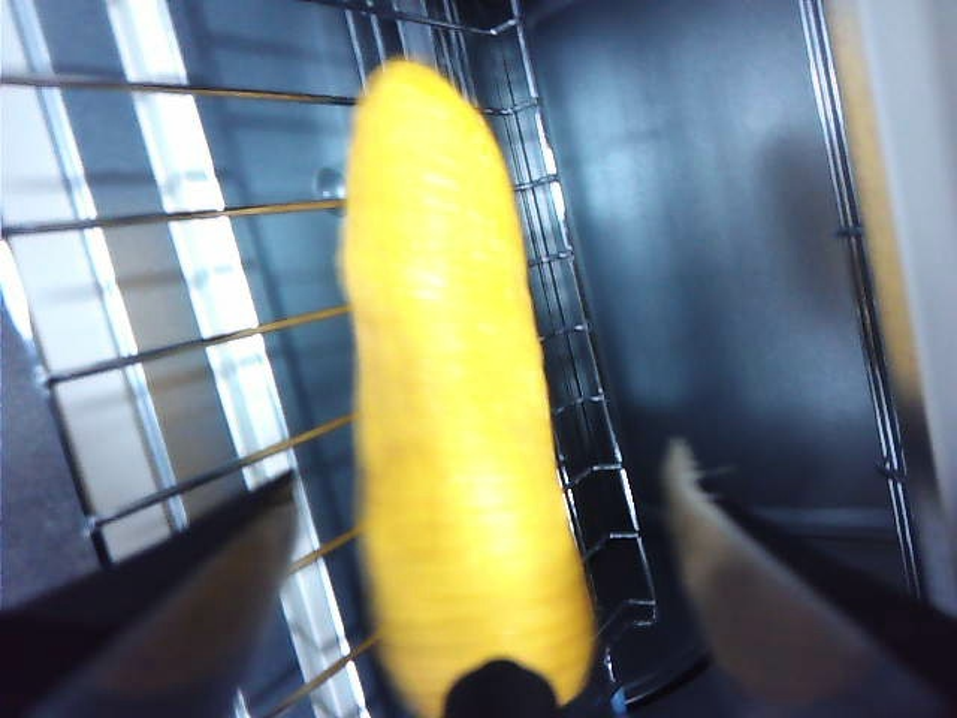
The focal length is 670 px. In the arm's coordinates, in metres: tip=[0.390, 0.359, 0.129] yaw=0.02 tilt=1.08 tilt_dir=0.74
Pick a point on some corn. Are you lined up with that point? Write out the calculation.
Corn: at (456, 450)
Spot straight below the gripper: (489, 486)
Offset right in the image ≈ -0.013 m
Offset up in the image ≈ 0.005 m
Image right, in the arm's axes = (cos(yaw), sin(yaw)) = (cos(0.02), sin(0.02)) = (1.000, 0.020)
Image up, in the arm's axes = (-sin(yaw), cos(yaw)) = (-0.020, 1.000)
Move = offset right × image right + offset up × image up = -0.013 × (1.000, 0.020) + 0.005 × (-0.020, 1.000) = (-0.013, 0.005) m
Target = tip + move = (0.390, 0.359) + (-0.013, 0.005) = (0.377, 0.364) m
Length of the move = √((-0.013)² + 0.005²) = 0.014 m
Lined up (within 0.02 m)? 0.014 < 0.02, so yes
